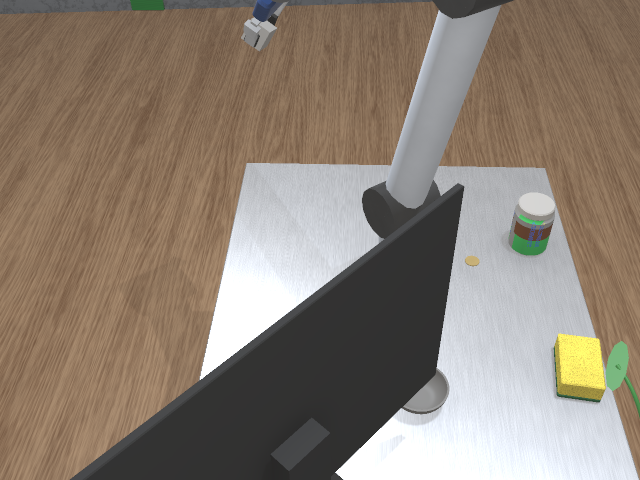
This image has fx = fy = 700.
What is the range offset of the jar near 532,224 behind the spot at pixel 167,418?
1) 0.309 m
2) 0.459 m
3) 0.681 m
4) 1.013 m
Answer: 3
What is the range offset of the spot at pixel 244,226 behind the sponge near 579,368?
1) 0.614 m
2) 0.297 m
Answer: 2
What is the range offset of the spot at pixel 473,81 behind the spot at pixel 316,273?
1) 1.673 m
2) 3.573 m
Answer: 1
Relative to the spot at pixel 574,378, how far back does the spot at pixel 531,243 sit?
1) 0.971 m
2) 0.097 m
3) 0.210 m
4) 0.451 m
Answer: 3
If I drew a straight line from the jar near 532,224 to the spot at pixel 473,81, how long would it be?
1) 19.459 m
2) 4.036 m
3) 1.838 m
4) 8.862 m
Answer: 3
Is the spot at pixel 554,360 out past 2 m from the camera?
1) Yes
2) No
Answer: 2
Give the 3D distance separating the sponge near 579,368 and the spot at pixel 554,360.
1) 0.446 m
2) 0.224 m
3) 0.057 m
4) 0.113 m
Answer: 3
